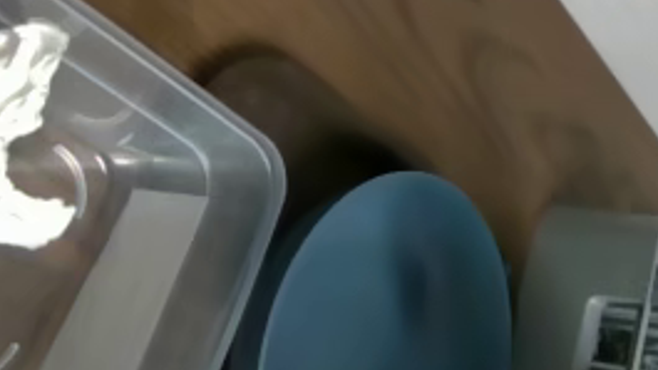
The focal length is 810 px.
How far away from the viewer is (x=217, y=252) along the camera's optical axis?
303 millimetres

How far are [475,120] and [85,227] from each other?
29.0 centimetres

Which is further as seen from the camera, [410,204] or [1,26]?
[410,204]

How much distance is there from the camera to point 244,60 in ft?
1.339

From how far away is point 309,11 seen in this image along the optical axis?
443mm

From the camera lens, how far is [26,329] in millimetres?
341

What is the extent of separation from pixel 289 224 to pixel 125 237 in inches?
4.06

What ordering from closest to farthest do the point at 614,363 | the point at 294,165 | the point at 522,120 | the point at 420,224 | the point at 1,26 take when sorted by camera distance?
the point at 1,26
the point at 294,165
the point at 420,224
the point at 614,363
the point at 522,120

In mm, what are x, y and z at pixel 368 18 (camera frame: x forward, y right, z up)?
(475, 24, 98)

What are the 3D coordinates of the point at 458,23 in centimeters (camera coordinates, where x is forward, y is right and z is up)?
(53.6, 8.8, 10.9)

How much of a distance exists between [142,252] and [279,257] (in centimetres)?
7.4

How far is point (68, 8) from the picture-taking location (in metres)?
0.243

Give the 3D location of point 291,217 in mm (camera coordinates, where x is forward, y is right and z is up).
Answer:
(428, -18, -17)

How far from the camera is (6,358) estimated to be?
336 millimetres

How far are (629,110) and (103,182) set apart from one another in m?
0.534

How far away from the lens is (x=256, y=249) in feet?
0.966

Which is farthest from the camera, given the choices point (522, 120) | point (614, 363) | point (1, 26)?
point (522, 120)

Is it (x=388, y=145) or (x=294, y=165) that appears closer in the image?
(x=294, y=165)

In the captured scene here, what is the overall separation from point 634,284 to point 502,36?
20.0 centimetres

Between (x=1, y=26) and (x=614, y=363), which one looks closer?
(x=1, y=26)

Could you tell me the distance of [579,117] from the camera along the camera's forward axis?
2.171ft

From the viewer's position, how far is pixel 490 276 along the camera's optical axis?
0.491m

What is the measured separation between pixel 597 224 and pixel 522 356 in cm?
11.3
